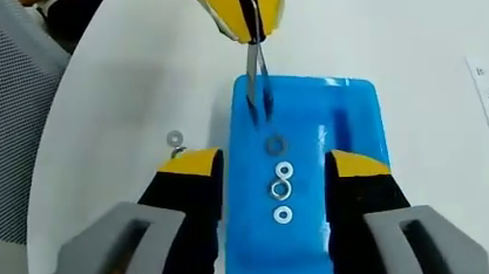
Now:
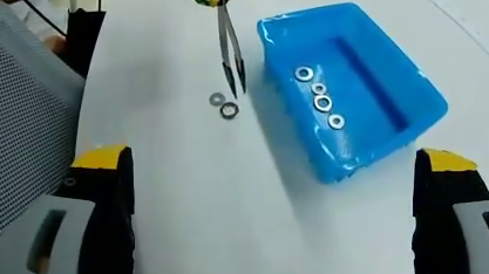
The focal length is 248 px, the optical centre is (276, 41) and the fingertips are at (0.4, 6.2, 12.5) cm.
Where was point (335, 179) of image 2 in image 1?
out of view
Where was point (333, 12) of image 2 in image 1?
[341, 87]
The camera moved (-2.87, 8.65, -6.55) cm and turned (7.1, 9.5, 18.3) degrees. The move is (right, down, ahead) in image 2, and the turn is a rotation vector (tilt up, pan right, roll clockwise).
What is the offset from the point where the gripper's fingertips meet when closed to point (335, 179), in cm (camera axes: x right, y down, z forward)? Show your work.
Same point in image 1: out of view, so can't triangulate
Depth by eye: about 17.4 cm
Right of the camera: about 4.8 cm
Down from the camera: about 11.1 cm
From the fingertips = (right, down, depth) - fingertips = (4.8, 11.1, 17.4) - (0.4, 6.2, 12.5) = (4.4, 4.9, 4.9) cm
Would closing now pinch that exact spot? no
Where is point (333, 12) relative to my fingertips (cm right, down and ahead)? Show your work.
Same point in image 1: (341, 87)
Lens distortion: small
Without the rotation = (341, 87) rotated by (-7.1, -9.5, -18.3) degrees = (316, 101)
Parallax in y = 101 - 12 = 89 px
Pixels from centre = 101 - 41 = 60 px
Depth = (focal length * move down - pixels from centre * move ahead) / parallax = (248 * 8.65 - 60 * (-6.55)) / 89 = (2145.2 - (-393)) / 89 = 2538.2 / 89 = 28.5 cm
Right of the camera: about 6.7 cm
Down from the camera: about -3.5 cm
From the fingertips = (right, down, depth) - fingertips = (6.7, -3.5, 28.5) - (0.4, 6.2, 12.5) = (6.3, -9.7, 16.0) cm
Would closing now pinch that exact spot? no
